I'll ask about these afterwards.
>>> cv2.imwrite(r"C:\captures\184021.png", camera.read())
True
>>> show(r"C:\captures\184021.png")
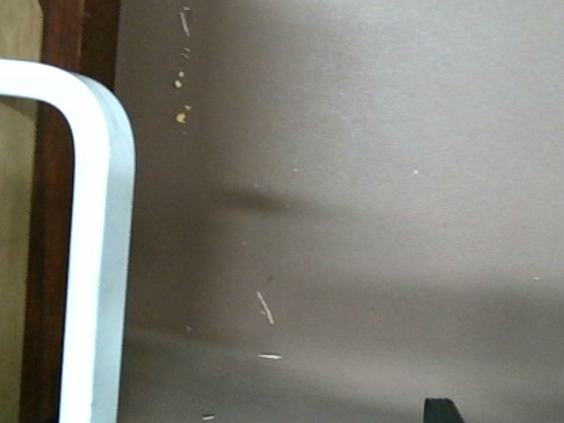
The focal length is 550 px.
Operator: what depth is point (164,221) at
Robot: About 28 cm.
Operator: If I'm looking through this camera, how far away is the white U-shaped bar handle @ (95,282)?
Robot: About 11 cm.
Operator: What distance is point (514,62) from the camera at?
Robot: About 23 cm.
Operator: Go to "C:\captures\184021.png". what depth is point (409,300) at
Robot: About 25 cm.
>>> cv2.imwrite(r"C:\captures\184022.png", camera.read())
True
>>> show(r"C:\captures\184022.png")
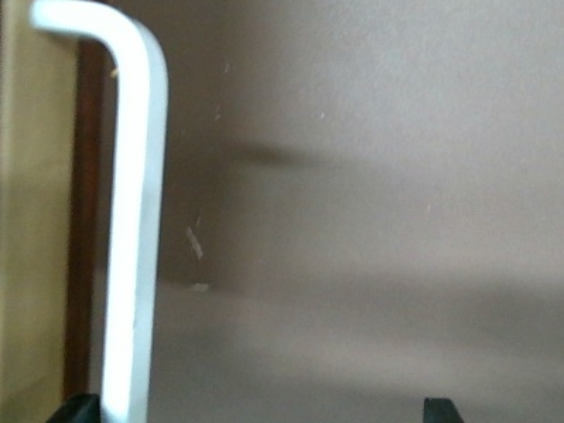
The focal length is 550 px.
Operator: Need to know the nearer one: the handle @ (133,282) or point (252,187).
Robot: The handle @ (133,282).
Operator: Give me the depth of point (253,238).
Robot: About 29 cm.
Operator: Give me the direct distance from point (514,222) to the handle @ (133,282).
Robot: About 18 cm.
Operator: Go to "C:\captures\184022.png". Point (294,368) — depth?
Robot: About 29 cm.
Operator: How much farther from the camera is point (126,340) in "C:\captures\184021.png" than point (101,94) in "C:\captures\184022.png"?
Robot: 12 cm.
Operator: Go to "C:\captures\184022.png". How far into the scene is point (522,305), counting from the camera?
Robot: About 26 cm.
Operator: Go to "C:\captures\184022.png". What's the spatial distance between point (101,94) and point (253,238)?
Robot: About 13 cm.
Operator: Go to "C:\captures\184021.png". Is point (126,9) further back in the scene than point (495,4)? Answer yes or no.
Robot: Yes.
